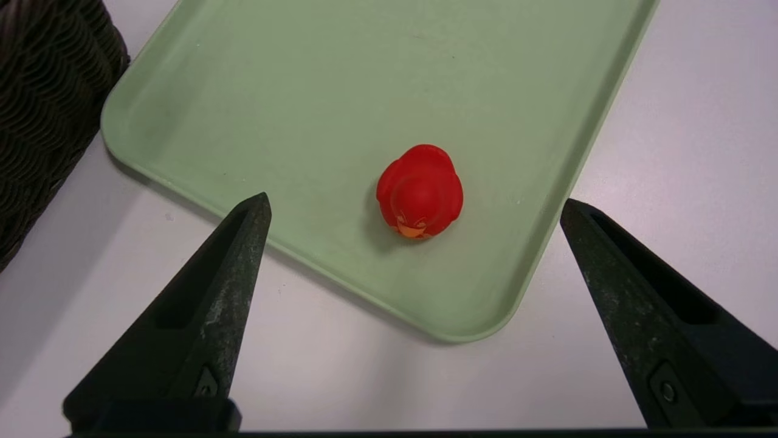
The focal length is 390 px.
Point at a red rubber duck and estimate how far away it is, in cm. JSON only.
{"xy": [420, 186], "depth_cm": 18.8}
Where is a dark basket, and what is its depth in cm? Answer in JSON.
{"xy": [63, 50], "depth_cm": 18.7}
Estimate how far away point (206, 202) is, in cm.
22.8
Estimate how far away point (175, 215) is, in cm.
23.5
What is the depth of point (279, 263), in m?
0.23
